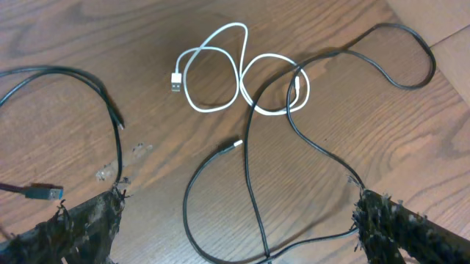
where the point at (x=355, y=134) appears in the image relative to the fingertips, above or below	above
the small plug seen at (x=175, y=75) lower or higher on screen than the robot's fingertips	higher
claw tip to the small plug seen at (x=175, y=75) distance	0.286 meters
